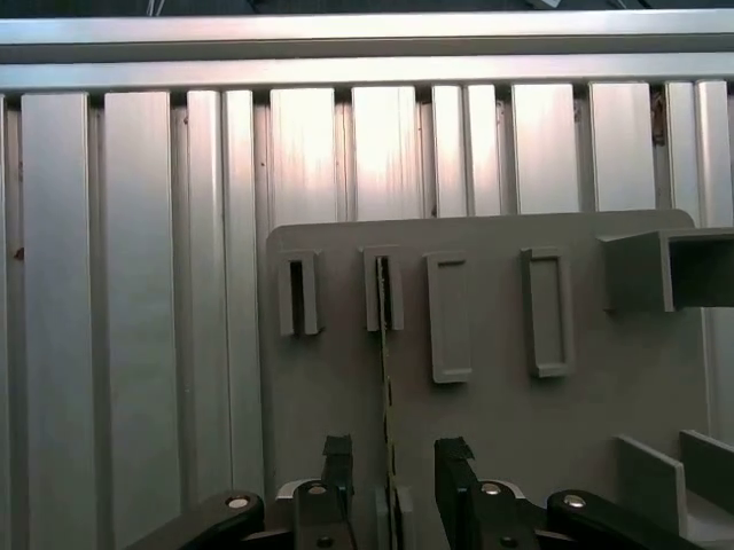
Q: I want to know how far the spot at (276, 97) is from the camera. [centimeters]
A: 22.2 cm
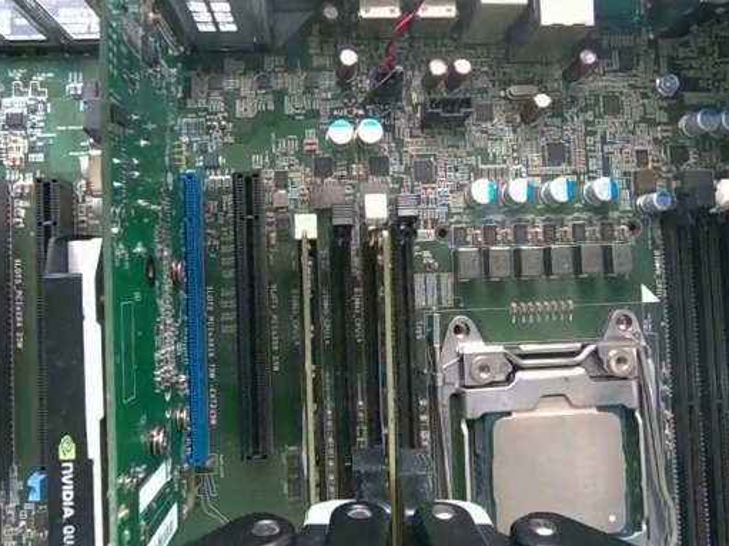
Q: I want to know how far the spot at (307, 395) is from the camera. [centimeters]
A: 17.9 cm
